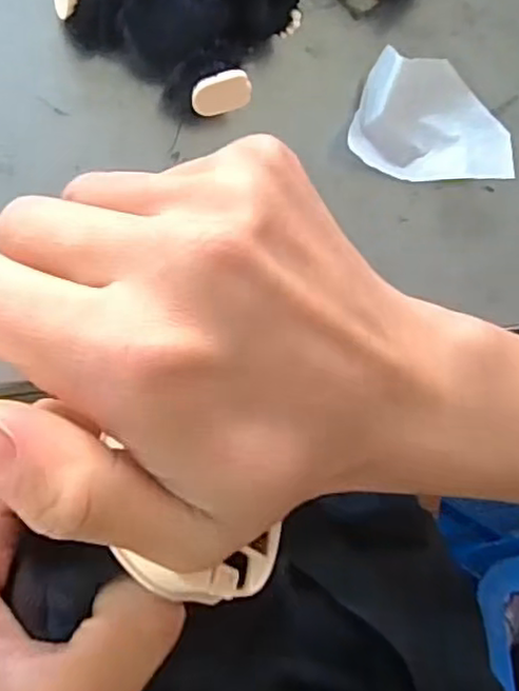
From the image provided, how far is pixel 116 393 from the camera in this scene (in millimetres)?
132

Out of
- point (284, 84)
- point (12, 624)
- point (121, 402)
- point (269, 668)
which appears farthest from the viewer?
point (269, 668)

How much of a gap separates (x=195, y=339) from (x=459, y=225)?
0.244m

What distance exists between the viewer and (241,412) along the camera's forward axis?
0.145 meters

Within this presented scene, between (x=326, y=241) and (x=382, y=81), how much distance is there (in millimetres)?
177

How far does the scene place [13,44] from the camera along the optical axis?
28.2 cm

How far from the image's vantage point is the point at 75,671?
0.176 metres

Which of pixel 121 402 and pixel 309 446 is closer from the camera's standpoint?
pixel 121 402

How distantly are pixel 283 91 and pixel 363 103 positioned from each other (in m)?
0.038

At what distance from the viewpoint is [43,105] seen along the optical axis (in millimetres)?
290

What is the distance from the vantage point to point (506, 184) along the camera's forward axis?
349 millimetres

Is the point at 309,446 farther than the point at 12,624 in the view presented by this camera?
No

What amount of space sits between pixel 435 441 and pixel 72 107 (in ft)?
0.693

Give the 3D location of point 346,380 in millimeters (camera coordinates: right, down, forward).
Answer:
(20, 7, 168)

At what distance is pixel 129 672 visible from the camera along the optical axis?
7.00 inches

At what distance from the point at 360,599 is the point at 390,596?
0.75 inches

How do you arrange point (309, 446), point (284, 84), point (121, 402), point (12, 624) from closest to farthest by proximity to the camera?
point (121, 402), point (309, 446), point (12, 624), point (284, 84)

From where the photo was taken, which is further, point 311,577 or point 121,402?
point 311,577

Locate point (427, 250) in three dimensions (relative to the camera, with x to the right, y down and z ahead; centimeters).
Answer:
(8.0, -4.8, 34.0)

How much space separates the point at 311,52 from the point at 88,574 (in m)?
0.252

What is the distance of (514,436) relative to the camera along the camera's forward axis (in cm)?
20.5

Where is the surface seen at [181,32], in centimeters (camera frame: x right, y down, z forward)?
(-3.3, -13.5, 27.9)

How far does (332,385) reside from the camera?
6.51 inches
